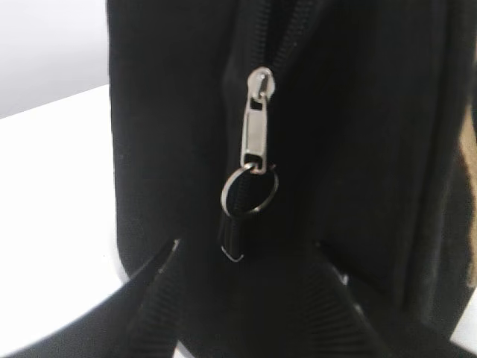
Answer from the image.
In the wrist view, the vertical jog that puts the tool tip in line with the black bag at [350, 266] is 13 mm up.
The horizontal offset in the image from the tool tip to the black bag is 28 mm to the right.
